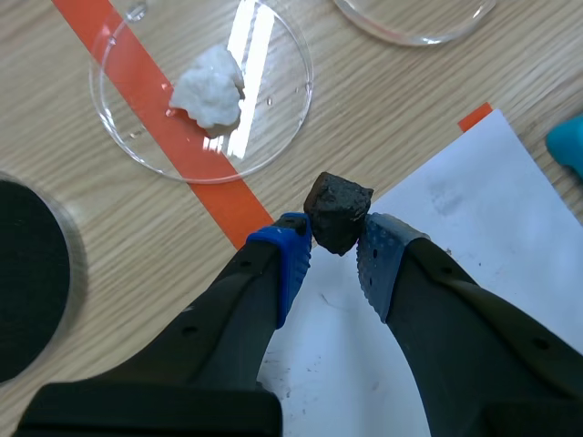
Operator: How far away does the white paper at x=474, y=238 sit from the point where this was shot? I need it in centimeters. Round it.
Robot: 16 centimeters
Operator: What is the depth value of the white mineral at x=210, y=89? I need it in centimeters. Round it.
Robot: 14 centimeters
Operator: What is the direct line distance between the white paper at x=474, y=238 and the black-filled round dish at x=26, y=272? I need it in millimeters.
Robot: 188 millimeters
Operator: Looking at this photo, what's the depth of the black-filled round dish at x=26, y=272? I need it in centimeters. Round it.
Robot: 14 centimeters
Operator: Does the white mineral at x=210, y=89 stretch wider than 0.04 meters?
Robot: no
